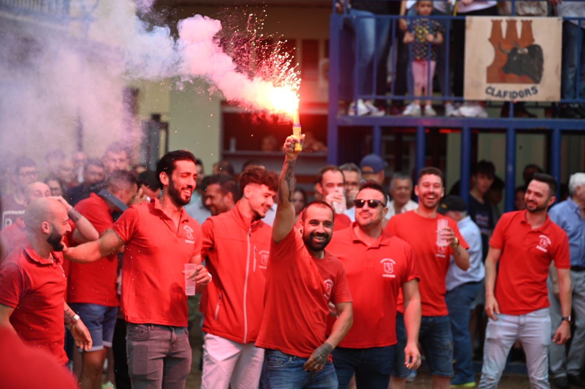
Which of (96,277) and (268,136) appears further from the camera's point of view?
(268,136)

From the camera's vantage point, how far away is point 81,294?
12.4 metres

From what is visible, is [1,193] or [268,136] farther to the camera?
[268,136]

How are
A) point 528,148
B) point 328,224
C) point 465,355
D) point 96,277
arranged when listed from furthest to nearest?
point 528,148 > point 465,355 > point 96,277 > point 328,224

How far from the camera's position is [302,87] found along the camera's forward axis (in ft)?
96.5

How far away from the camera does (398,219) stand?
13.5 m

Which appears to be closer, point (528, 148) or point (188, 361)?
point (188, 361)

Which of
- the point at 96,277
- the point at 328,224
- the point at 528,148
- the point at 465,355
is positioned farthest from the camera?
the point at 528,148

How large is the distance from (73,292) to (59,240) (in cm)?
298

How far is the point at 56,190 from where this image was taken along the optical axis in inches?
486

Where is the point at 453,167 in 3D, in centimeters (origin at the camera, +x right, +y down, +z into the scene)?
(299, -50, 2855)

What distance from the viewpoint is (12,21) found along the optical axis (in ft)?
32.9

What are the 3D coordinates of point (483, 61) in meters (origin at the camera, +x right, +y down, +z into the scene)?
(2.17, -1.51, 17.39)

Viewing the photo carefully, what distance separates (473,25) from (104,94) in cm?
736

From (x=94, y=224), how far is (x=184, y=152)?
1863mm

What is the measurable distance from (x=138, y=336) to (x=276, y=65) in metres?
2.03

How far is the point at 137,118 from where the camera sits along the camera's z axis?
12.5 meters

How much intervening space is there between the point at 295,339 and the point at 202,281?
740mm

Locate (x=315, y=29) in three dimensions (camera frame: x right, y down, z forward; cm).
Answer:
(44, -313, 2911)

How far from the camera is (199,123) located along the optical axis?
28.4m

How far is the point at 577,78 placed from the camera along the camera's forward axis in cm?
1717

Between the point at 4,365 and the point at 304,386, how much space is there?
242 inches

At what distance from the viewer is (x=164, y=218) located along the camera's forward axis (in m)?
10.7
